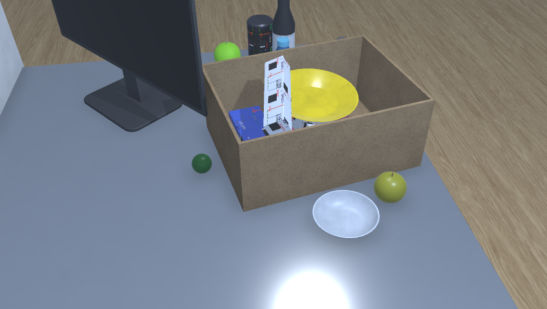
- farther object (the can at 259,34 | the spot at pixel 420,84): The spot at pixel 420,84.
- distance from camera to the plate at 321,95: 113cm.
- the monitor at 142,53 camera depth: 115cm.
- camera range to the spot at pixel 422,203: 102cm.
